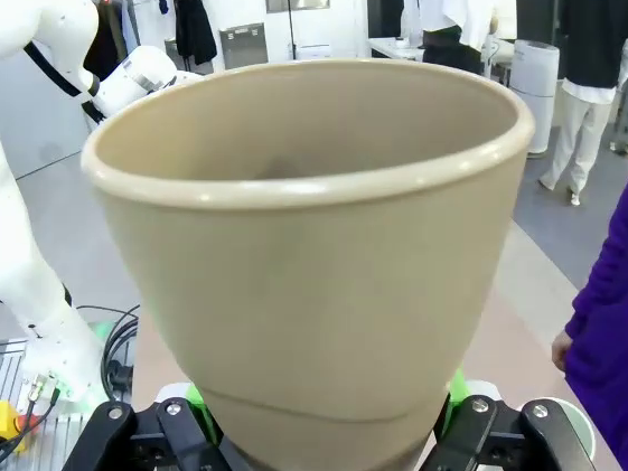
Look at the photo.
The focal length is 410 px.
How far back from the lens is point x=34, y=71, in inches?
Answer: 110.6 inches
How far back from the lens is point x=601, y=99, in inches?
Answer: 70.0 inches
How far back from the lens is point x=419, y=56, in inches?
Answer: 95.8 inches
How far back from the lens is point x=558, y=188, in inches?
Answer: 91.3 inches
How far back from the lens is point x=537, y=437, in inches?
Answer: 3.1 inches
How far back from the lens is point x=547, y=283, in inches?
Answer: 66.3 inches
